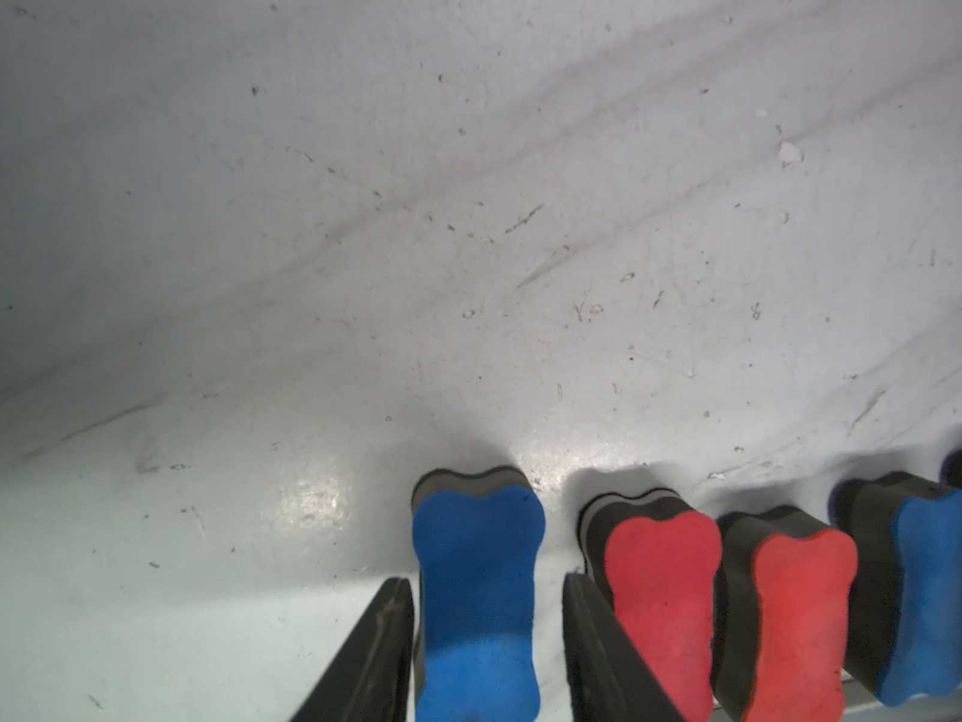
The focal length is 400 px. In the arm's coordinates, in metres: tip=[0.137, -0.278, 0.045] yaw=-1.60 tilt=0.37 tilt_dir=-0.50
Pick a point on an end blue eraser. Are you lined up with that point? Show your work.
End blue eraser: pixel (476, 592)
Going straight down, the gripper lands at: (473, 578)
Offset right in the image ≈ 0.000 m
Offset up in the image ≈ -0.004 m
Image right, in the arm's axes = (cos(yaw), sin(yaw)) = (cos(-1.60), sin(-1.60)) = (-0.029, -1.000)
Image up, in the arm's axes = (-sin(yaw), cos(yaw)) = (1.000, -0.029)
Move = offset right × image right + offset up × image up = 0.000 × (-0.029, -1.000) + (-0.004) × (1.000, -0.029) = (-0.004, 0.000) m
Target = tip + move = (0.137, -0.278) + (-0.004, 0.000) = (0.133, -0.278) m
Length of the move = √((-0.004)² + 0.000²) = 0.004 m
Lined up (within 0.02 m)? 0.004 < 0.02, so yes
